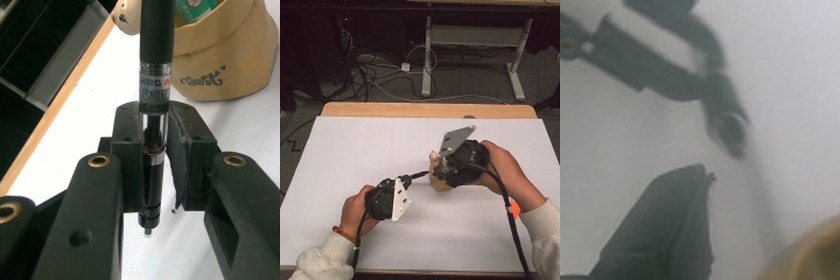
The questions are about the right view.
Give an estimate of the distance between the point at 780,47 and the point at 675,136. [mm] Return JSON.
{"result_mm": 88}
I'm checking: the point at 675,136 further than 100 mm from the camera? Return JSON.
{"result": true}
Judging by depth only, is the point at 687,94 nearer to the viewer than the point at 780,47? Return JSON.
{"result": true}
what is distance of the point at 792,143 to the camera
[mm] Return JSON.
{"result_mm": 286}
So how far away from us is the point at 829,120 in this picture? [mm] Return JSON.
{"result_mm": 295}
Find the depth of the point at 785,152. [mm] Return JSON.
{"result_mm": 283}
Camera distance of the point at 647,24? [mm] Return JSON.
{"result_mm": 303}
